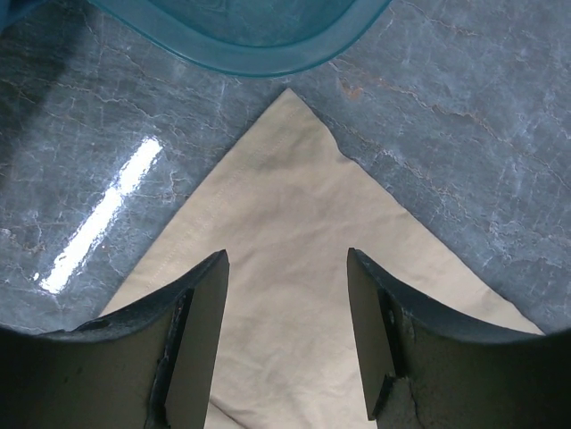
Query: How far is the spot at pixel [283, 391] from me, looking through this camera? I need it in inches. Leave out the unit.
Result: 10.8
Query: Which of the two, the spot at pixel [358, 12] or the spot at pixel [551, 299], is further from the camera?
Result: spot at pixel [551, 299]
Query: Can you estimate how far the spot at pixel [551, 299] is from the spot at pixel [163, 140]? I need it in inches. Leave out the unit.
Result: 14.6
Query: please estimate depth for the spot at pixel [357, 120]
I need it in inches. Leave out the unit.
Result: 10.0
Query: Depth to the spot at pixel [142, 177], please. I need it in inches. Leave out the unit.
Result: 8.9
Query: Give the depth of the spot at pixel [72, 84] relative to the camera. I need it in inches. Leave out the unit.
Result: 8.2
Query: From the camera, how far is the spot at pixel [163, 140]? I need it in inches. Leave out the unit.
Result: 8.9
